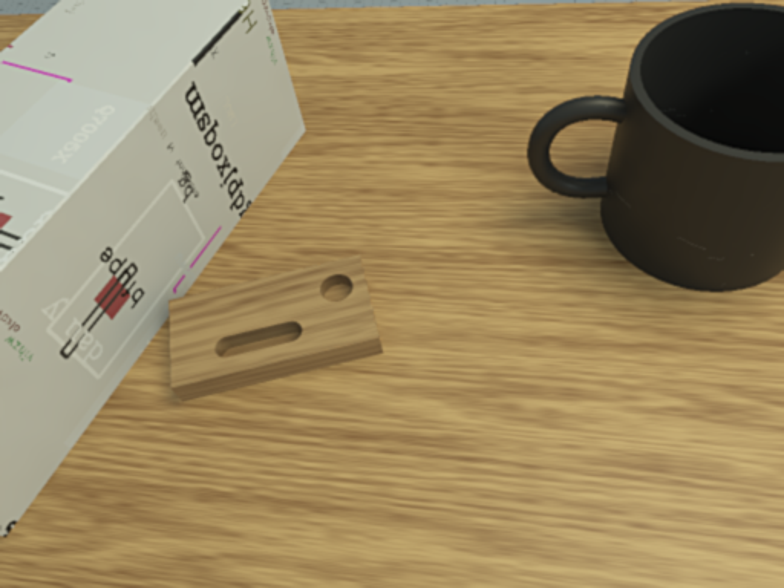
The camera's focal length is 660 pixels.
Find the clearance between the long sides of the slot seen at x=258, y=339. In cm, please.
1 centimeter
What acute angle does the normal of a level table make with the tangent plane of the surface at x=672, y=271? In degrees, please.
1°
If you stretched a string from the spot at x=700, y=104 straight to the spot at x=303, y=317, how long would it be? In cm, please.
21 centimeters
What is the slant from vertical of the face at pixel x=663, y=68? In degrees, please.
0°
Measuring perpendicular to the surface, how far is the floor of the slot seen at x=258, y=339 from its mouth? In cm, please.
1 centimeter
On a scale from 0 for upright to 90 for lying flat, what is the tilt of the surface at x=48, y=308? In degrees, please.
0°
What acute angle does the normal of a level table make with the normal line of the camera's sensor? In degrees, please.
34°
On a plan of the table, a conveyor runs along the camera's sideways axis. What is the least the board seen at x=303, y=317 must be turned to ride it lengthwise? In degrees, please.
12°
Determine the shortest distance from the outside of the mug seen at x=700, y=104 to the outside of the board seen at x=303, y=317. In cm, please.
9 centimeters
